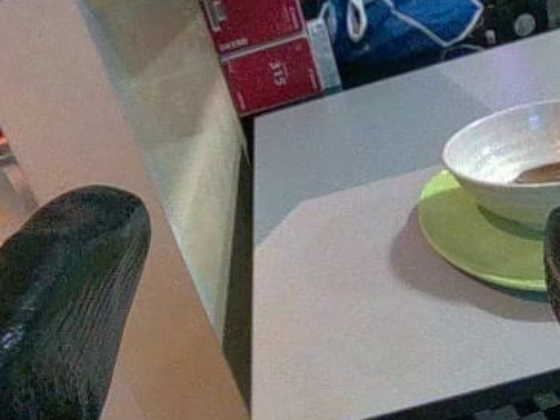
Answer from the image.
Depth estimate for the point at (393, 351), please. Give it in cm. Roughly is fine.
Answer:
40 cm
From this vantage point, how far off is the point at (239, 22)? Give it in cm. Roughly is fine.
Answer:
99 cm
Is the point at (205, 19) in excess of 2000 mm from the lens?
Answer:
no
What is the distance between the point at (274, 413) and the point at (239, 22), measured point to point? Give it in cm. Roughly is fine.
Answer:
74 cm
